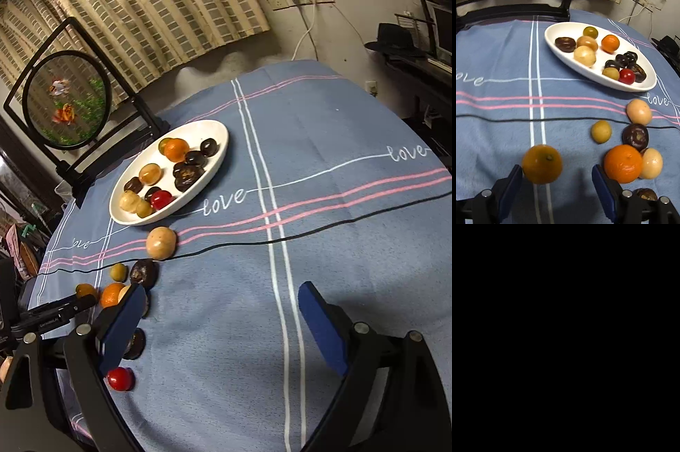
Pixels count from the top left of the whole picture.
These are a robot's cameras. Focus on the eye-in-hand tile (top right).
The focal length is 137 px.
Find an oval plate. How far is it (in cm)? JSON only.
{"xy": [641, 84], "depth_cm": 22.5}
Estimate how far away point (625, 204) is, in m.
0.06
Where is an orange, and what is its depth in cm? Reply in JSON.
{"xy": [542, 163], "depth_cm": 10.8}
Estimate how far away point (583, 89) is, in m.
0.20
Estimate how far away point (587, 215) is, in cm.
12.5
